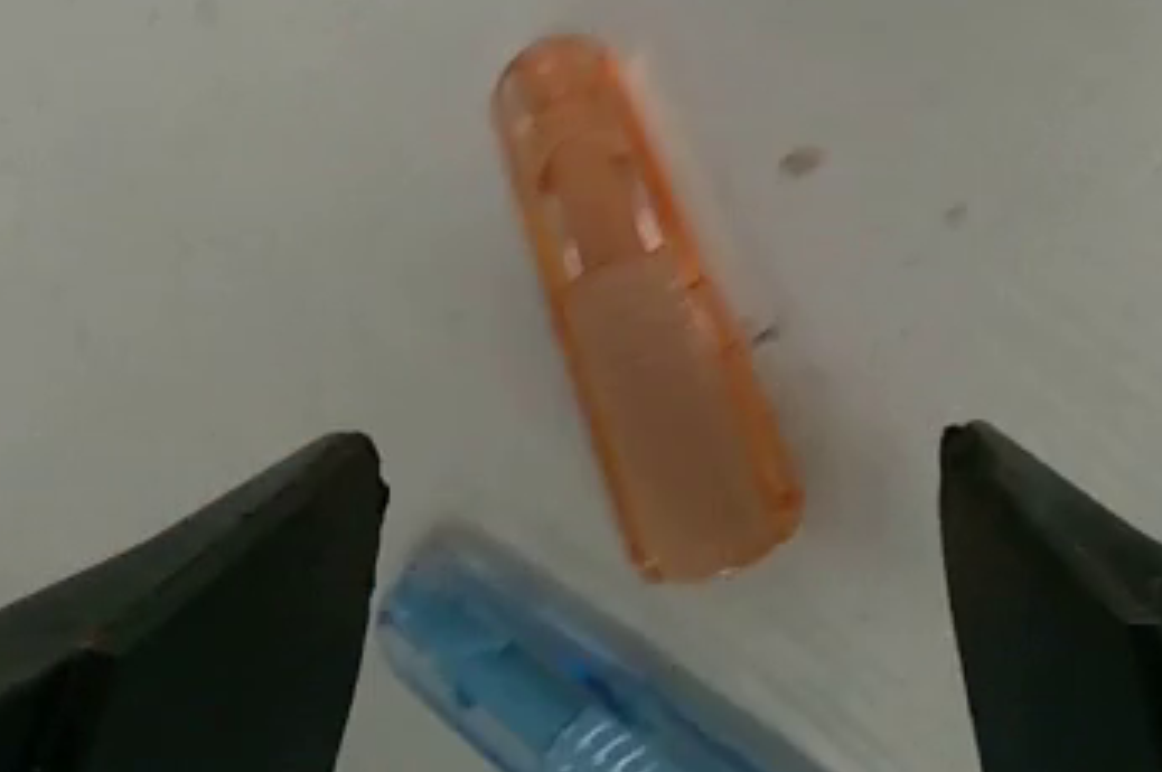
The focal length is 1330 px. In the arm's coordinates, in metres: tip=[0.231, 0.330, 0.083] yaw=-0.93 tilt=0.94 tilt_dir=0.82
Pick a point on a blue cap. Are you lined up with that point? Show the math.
Blue cap: at (622, 753)
Spot straight below the gripper: (745, 428)
Offset right in the image ≈ -0.021 m
Offset up in the image ≈ -0.050 m
Image right, in the arm's axes = (cos(yaw), sin(yaw)) = (cos(-0.93), sin(-0.93)) = (0.598, -0.802)
Image up, in the arm's axes = (-sin(yaw), cos(yaw)) = (0.802, 0.598)
Move = offset right × image right + offset up × image up = -0.021 × (0.598, -0.802) + (-0.050) × (0.802, 0.598) = (-0.053, -0.013) m
New position = tip + move = (0.231, 0.330) + (-0.053, -0.013) = (0.178, 0.317) m
Distance to move = √((-0.053)² + (-0.013)²) = 0.055 m
Lined up (within 0.02 m)? 0.055 ≥ 0.02, so no
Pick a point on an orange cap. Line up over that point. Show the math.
Orange cap: at (639, 313)
Spot straight below the gripper: (745, 428)
Offset right in the image ≈ -0.015 m
Offset up in the image ≈ 0.017 m
Image right, in the arm's axes = (cos(yaw), sin(yaw)) = (cos(-0.93), sin(-0.93)) = (0.598, -0.802)
Image up, in the arm's axes = (-sin(yaw), cos(yaw)) = (0.802, 0.598)
Move = offset right × image right + offset up × image up = -0.015 × (0.598, -0.802) + 0.017 × (0.802, 0.598) = (0.005, 0.022) m
New position = tip + move = (0.231, 0.330) + (0.005, 0.022) = (0.236, 0.352) m
Distance to move = √(0.005² + 0.022²) = 0.023 m
Lined up already (within 0.02 m)? 0.023 ≥ 0.02, so no
